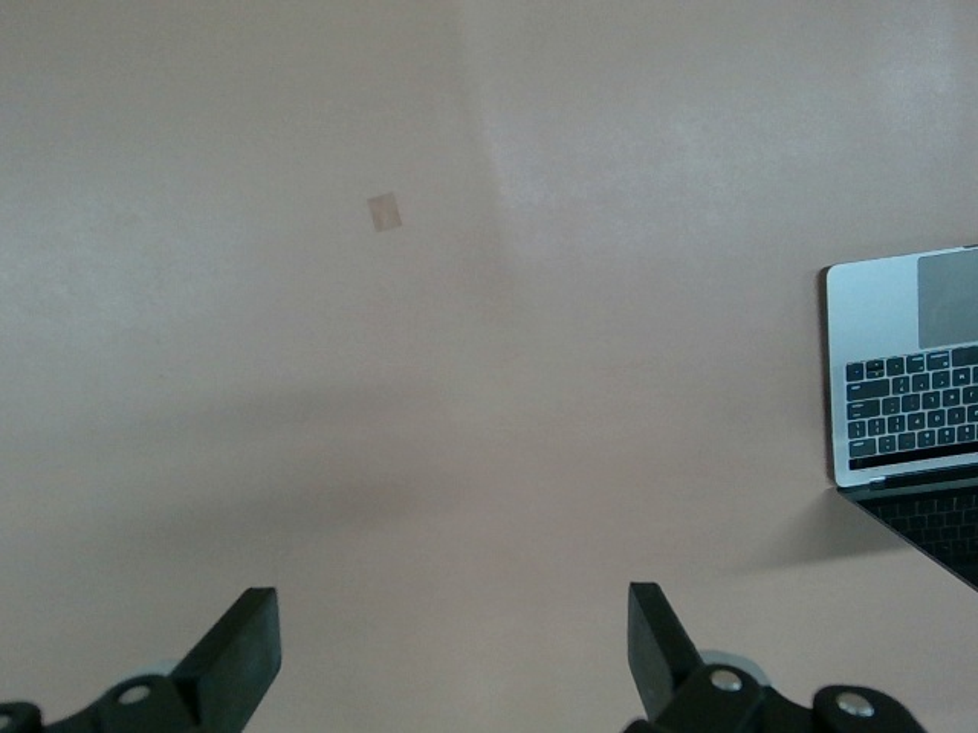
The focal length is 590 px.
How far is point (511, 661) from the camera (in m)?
0.585
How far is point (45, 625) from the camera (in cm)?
56.8
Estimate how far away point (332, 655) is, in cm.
58.0
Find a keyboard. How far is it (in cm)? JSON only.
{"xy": [911, 403], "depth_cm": 54.6}
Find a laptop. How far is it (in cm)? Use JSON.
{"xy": [902, 313], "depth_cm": 53.2}
